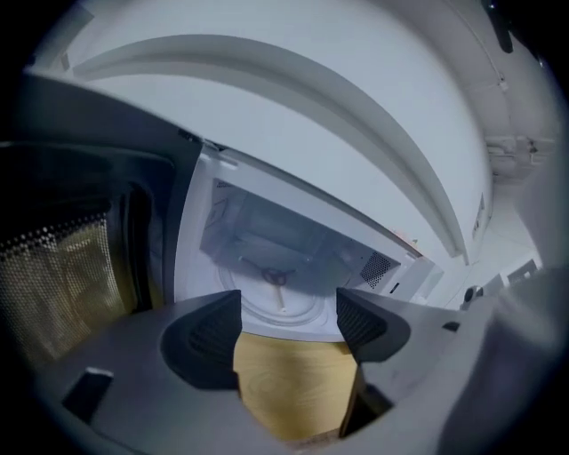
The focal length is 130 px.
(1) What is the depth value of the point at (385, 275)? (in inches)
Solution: 7.5 inches from the camera.
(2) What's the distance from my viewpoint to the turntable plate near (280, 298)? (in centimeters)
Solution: About 24.9 centimeters from the camera.
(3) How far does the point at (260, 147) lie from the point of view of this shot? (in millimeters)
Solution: Approximately 107 millimeters.
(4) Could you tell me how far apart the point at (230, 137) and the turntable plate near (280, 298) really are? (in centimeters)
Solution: Around 27.0 centimeters.
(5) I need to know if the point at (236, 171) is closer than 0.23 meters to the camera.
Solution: yes
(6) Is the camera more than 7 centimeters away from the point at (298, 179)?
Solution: yes
